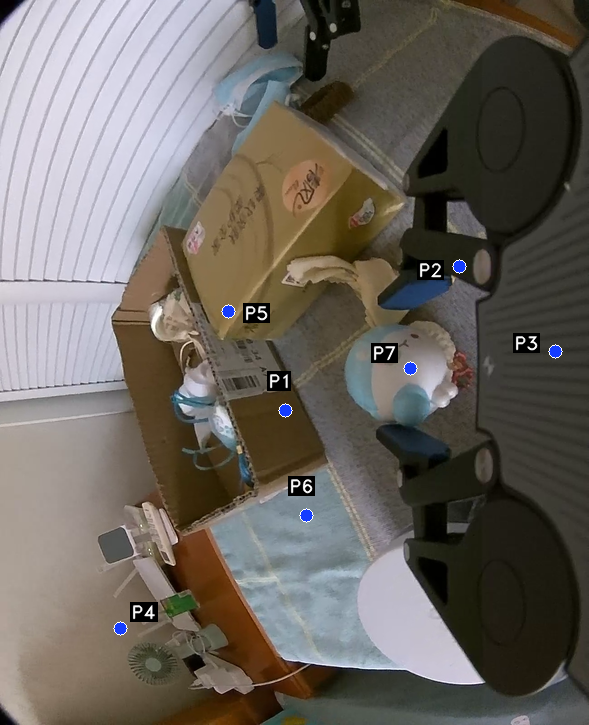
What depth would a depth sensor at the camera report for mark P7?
Looking through the camera, mark P7 is about 13.3 cm away.

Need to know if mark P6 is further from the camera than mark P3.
Yep.

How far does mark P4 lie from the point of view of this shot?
Measured from the camera, mark P4 is 53.4 cm away.

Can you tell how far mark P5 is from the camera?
In camera coordinates, mark P5 has a depth of 19.6 cm.

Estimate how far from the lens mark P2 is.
The depth at mark P2 is 6.9 cm.

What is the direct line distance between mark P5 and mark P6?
A straight line from mark P5 to mark P6 would be 16.5 cm long.

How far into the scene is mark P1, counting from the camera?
From the lens, mark P1 is about 22.5 cm away.

